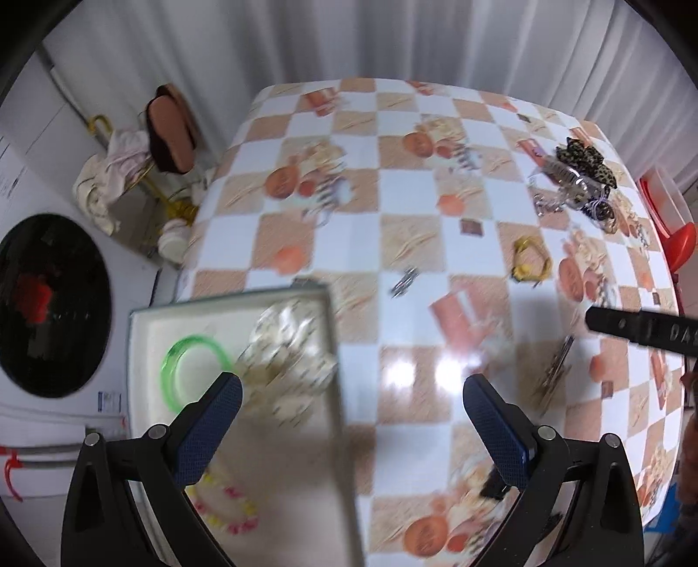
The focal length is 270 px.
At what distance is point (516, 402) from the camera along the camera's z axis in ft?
0.65

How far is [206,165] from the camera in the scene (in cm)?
77.2

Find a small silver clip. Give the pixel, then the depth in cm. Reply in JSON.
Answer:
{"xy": [405, 281], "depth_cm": 24.1}

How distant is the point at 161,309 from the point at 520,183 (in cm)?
43.1

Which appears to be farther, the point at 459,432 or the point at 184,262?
the point at 184,262

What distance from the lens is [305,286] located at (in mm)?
208

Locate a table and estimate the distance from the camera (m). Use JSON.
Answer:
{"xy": [410, 244], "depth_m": 0.253}

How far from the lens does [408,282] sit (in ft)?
0.79

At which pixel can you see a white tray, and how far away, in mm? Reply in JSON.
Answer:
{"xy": [144, 332], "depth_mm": 224}

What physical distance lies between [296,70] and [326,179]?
0.48 m

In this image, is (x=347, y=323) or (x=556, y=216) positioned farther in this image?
(x=556, y=216)

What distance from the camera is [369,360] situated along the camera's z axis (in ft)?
0.72

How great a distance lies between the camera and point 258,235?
263 millimetres

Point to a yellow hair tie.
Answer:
(530, 264)

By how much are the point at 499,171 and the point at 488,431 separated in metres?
0.33

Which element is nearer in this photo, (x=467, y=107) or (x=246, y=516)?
(x=246, y=516)

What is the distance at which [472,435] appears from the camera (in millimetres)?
193

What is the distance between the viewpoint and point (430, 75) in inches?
18.93

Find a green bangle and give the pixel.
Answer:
[192, 371]

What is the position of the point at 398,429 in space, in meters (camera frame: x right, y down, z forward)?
(0.038, 0.109, 0.200)

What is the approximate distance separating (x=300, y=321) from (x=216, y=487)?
0.588ft

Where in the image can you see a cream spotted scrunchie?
(288,353)

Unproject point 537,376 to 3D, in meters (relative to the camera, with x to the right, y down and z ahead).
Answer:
(0.176, 0.075, 0.203)
